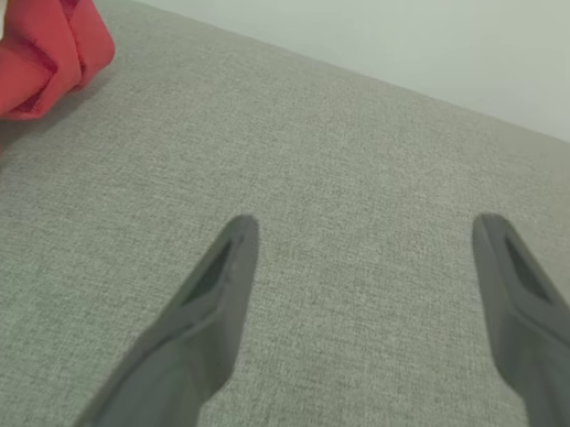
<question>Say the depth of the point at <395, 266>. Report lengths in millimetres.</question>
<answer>246 millimetres</answer>
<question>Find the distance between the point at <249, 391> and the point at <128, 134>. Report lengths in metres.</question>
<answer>0.157 metres</answer>
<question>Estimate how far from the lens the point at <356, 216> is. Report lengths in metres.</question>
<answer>0.268 metres</answer>
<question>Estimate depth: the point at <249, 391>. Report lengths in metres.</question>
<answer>0.191 metres</answer>
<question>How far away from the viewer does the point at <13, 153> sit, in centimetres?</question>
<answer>26.0 centimetres</answer>
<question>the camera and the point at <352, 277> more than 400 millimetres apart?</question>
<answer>nope</answer>
